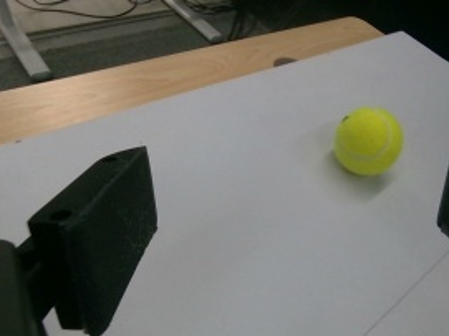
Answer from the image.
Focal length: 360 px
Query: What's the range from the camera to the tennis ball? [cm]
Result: The tennis ball is at a depth of 32.5 cm.
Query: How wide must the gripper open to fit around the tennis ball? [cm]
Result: The tennis ball is approximately 6.1 cm in width.
